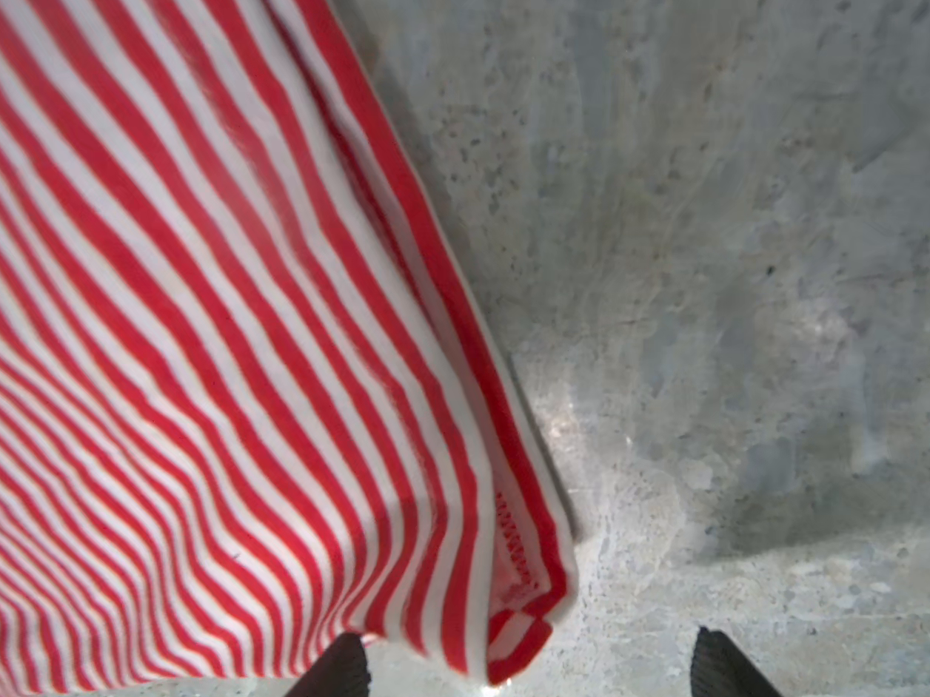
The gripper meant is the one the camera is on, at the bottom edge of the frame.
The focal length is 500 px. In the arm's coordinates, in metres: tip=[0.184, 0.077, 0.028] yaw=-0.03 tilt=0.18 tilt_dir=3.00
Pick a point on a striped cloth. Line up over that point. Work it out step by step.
Striped cloth: pixel (164, 432)
Where the gripper would land: (532, 578)
Error right in the picture ≈ -0.090 m
Error up in the picture ≈ 0.023 m
Picture right, in the arm's axes = (cos(yaw), sin(yaw)) = (cos(-0.03), sin(-0.03)) = (1.000, -0.030)
Picture up, in the arm's axes = (-sin(yaw), cos(yaw)) = (0.030, 1.000)
Move = error right · picture right + error up · picture up = -0.090 · (1.000, -0.030) + 0.023 · (0.030, 1.000) = (-0.089, 0.026) m
Target = tip + move = (0.184, 0.077) + (-0.089, 0.026) = (0.095, 0.103) m
Distance to move = √((-0.089)² + 0.026²) = 0.093 m
Already lined up (within 0.02 m)? 0.093 ≥ 0.02, so no
